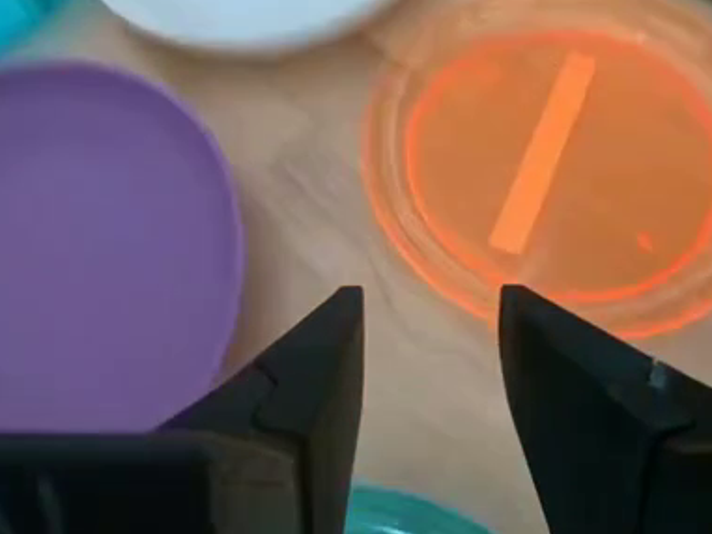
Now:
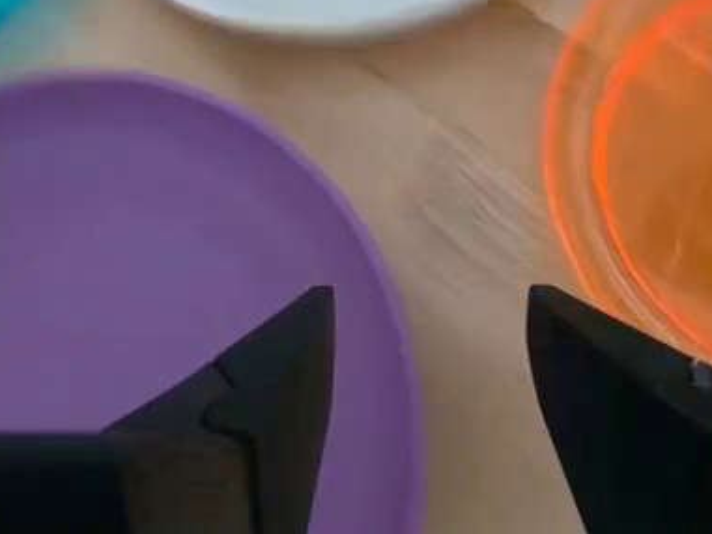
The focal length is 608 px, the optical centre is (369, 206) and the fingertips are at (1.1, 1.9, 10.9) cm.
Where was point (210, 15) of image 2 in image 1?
[157, 35]
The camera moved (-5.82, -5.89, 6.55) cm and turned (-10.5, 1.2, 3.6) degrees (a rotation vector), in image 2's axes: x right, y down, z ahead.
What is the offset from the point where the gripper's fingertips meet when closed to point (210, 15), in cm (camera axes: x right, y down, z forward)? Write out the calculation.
Same point in image 1: (157, 35)
Lens distortion: small
With the camera's turn undone = (157, 35) rotated by (10.5, -1.2, -3.6) degrees = (112, -79)
Shift in x = 112 - 210 = -98 px
Pixels from centre = 112 - 369 = -257 px
Depth = (focal length * move right - pixels from centre * move ahead) / shift = (608 * (-5.82) - (-257) * 6.55) / (-98) = (-3538.56 - (-1683.35)) / (-98) = -1855.21 / (-98) = 18.9 cm
Right of the camera = (x - centre x) * depth / focal length = (210 - 369) * 18.9 / 608 = -4.9 cm
Down from the camera = (y - centre y) * depth / focal length = (15 - 206) * 18.9 / 608 = -5.9 cm
Offset = (right, down, depth) - fingertips = (-4.9, -5.9, 18.9) - (1.1, 1.9, 10.9) = (-6.0, -7.8, 8.0) cm
Would closing now pinch that exact spot? no
